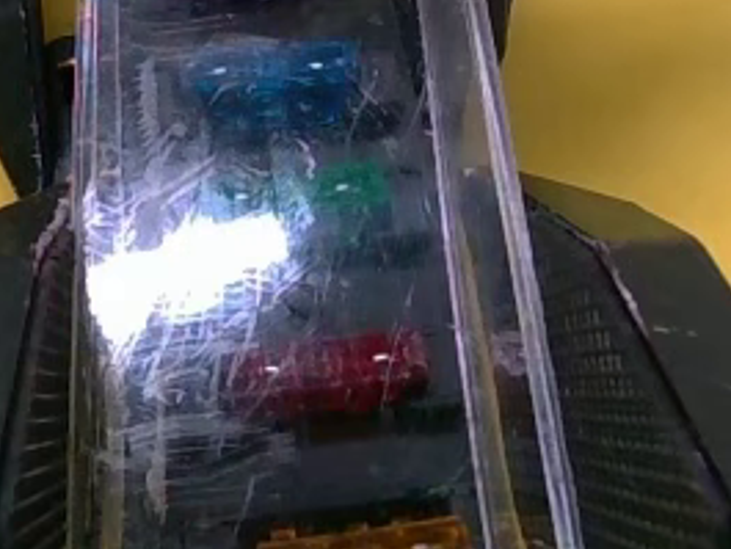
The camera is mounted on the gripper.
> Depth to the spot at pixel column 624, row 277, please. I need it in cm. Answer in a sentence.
The camera is separated from the spot at pixel column 624, row 277 by 8.0cm.
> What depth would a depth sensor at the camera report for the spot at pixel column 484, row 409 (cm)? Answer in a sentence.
The spot at pixel column 484, row 409 sits 9.2cm from the camera.
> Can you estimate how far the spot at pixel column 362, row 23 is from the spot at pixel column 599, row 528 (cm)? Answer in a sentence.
In the real scene, the spot at pixel column 599, row 528 and the spot at pixel column 362, row 23 are separated by 4.9cm, point to point.
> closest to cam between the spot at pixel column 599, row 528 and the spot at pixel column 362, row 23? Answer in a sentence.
Between the spot at pixel column 599, row 528 and the spot at pixel column 362, row 23, the one closer to the camera is the spot at pixel column 599, row 528.
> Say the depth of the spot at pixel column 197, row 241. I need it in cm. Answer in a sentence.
The camera is separated from the spot at pixel column 197, row 241 by 9.3cm.
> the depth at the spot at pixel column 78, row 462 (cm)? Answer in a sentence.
The depth of the spot at pixel column 78, row 462 is 8.4cm.
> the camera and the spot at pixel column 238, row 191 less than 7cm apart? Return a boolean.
false
